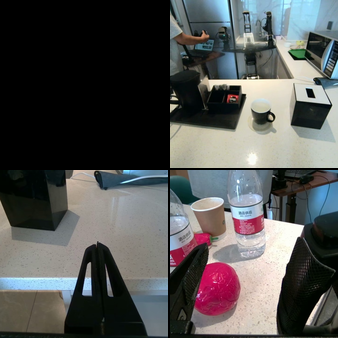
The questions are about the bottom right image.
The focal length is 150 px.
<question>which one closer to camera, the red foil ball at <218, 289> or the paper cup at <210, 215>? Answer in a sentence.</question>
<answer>Checking the red foil ball at <218, 289> against the paper cup at <210, 215>, the one with less depth is the red foil ball.</answer>
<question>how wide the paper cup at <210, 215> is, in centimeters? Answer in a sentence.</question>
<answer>A gripper closing on the paper cup at <210, 215> needs an opening of about 6.6cm.</answer>
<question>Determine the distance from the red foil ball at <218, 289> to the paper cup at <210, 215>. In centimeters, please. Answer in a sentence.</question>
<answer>The vector from the red foil ball at <218, 289> to the paper cup at <210, 215> has a length of 21.1cm.</answer>
